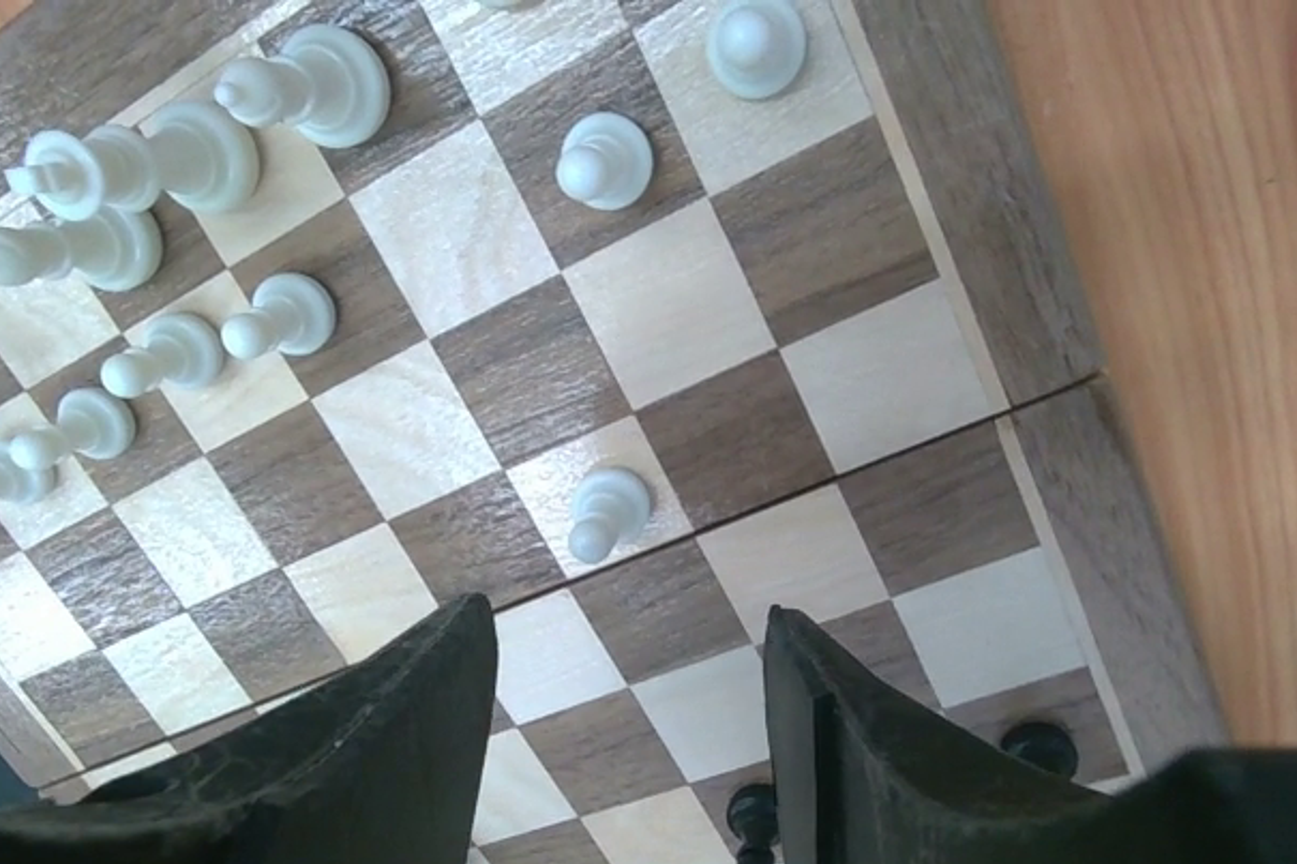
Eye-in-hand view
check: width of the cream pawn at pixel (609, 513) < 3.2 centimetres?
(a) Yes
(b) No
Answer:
a
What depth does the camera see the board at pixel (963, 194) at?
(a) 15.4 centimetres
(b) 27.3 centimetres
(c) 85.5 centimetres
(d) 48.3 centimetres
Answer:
a
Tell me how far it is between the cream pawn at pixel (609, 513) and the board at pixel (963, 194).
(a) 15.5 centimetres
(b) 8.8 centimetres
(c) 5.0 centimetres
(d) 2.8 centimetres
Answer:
b
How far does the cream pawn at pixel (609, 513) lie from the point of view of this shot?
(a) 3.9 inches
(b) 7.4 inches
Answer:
b
